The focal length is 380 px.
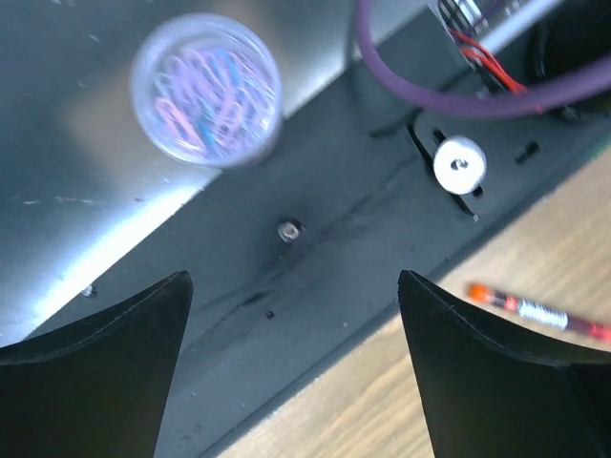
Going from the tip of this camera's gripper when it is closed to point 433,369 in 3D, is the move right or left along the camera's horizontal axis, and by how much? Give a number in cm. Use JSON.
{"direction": "right", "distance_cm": 4.2}

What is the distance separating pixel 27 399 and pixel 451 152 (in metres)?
0.203

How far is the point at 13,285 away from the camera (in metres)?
0.207

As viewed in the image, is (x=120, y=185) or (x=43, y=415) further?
(x=120, y=185)

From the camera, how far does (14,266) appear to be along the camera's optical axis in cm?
20.6

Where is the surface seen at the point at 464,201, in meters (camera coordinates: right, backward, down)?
(0.088, -0.210, -0.016)

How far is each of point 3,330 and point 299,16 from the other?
0.240 m

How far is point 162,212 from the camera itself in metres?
0.207

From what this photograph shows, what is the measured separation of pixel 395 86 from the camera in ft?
0.660

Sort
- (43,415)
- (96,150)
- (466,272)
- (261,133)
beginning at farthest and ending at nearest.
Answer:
(466,272) > (96,150) > (261,133) > (43,415)

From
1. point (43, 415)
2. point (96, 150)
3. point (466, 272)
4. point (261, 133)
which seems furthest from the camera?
point (466, 272)

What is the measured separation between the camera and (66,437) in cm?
7.4

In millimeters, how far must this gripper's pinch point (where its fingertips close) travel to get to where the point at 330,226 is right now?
70

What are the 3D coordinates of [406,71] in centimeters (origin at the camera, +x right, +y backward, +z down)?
(5.4, -20.4, -8.8)

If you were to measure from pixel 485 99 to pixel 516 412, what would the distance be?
0.580ft

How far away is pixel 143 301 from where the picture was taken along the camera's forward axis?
11.2cm

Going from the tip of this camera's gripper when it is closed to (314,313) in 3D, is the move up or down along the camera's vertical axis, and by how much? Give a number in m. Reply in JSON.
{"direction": "down", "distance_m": 0.028}

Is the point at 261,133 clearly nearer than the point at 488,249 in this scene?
Yes

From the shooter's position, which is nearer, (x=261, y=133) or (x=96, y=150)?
(x=261, y=133)

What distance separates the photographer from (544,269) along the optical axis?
0.736ft

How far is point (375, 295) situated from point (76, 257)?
6.72 inches

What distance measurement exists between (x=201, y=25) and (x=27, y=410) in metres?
0.148

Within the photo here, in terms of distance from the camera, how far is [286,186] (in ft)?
0.685

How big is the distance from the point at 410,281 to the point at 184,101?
0.124 meters

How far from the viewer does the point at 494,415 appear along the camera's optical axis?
7.2 centimetres

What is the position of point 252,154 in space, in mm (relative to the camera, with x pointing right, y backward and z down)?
(-26, -175, -36)

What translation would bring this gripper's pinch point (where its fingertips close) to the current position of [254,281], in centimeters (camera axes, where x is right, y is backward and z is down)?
(-2.5, -6.5, 0.9)
